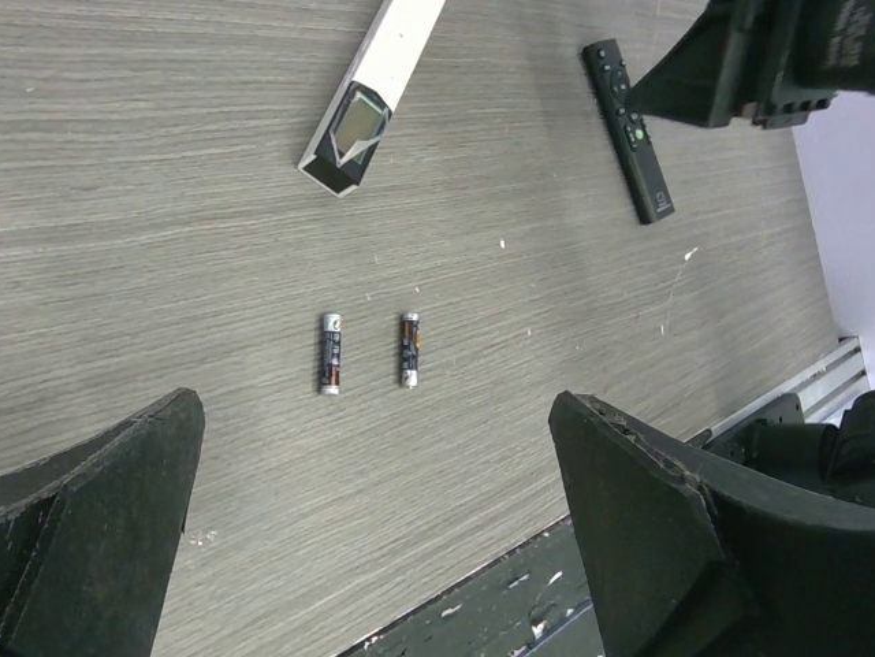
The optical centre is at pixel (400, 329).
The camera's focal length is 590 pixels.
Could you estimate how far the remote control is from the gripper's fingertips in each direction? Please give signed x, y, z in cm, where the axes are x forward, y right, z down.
(31.8, 16.5, -23.1)
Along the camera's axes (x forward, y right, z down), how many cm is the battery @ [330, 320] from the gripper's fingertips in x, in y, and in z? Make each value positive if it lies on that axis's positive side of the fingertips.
(16.2, -3.4, -2.3)
